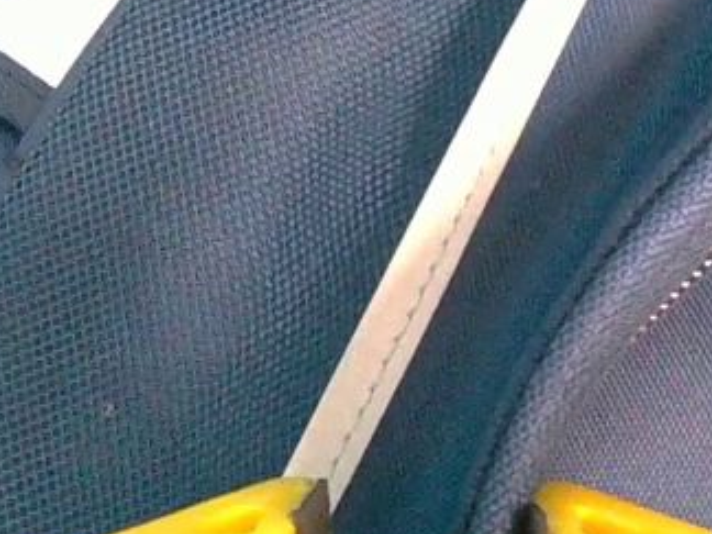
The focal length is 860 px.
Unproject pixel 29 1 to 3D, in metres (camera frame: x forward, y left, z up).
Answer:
(0.184, 0.070, 0.057)

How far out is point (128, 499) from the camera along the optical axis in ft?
0.45

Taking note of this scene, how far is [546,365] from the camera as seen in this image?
92mm

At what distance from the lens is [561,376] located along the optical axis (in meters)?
0.09

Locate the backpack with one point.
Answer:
[141,234]

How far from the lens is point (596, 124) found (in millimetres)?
117

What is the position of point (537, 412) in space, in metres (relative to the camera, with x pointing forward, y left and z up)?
(0.090, -0.019, -0.015)

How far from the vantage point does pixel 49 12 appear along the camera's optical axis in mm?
182

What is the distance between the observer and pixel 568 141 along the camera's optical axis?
0.391ft

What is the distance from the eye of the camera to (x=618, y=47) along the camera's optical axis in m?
0.12

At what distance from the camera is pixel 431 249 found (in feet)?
0.42

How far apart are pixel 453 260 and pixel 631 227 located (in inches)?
1.31
